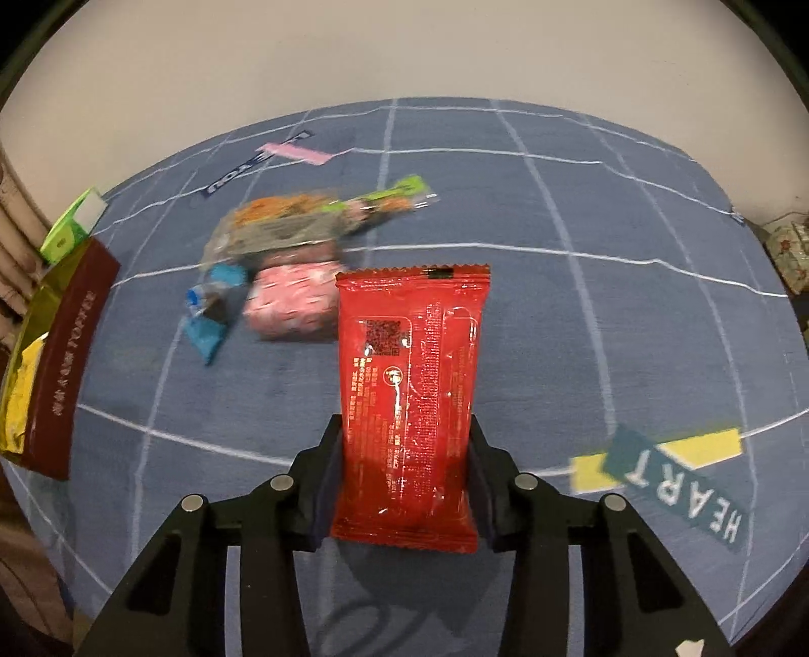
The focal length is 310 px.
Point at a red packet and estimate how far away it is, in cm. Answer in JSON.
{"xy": [408, 325], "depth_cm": 11.2}
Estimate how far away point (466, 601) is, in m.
0.091
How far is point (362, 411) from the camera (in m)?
0.107
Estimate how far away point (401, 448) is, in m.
0.101
